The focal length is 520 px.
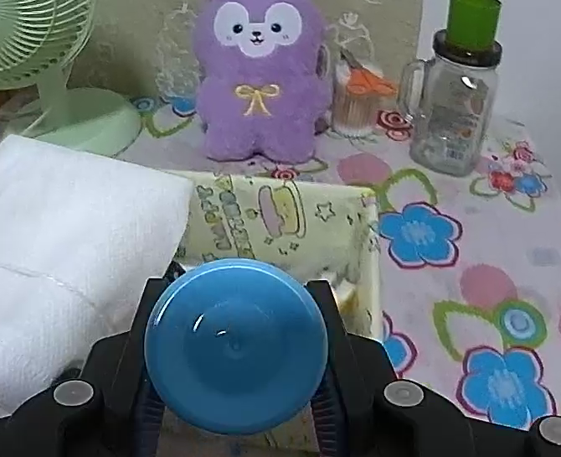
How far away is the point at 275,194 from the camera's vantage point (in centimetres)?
36.3

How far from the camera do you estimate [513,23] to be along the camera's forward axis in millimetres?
557

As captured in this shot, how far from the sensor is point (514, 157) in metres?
0.573

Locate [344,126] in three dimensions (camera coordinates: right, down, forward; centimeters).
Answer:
(7.5, -11.7, 58.7)

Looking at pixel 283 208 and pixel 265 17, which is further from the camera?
pixel 265 17

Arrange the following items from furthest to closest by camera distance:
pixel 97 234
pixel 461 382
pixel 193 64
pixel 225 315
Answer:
pixel 193 64, pixel 461 382, pixel 97 234, pixel 225 315

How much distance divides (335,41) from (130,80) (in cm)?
27.7

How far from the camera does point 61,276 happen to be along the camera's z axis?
12.2 cm

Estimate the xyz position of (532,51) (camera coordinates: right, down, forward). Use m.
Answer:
(0.329, -0.215, 0.578)

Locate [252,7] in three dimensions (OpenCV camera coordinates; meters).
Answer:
(-0.027, -0.230, 0.506)

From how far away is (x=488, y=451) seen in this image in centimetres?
7.2

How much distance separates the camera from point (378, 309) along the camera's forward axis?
0.910ft

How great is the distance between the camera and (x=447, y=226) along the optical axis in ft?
1.570

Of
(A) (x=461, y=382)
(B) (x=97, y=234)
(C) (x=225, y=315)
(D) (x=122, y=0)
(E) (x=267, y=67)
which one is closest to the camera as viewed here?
(C) (x=225, y=315)

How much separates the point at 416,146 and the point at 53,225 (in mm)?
476

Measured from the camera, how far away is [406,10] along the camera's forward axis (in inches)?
22.15

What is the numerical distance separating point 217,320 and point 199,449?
0.270 metres

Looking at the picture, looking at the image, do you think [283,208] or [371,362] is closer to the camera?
[371,362]

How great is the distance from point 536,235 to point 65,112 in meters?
0.529

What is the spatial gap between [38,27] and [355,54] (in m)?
0.377

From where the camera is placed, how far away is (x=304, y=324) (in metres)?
0.078

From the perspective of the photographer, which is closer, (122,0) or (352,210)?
(352,210)

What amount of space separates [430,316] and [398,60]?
13.67 inches
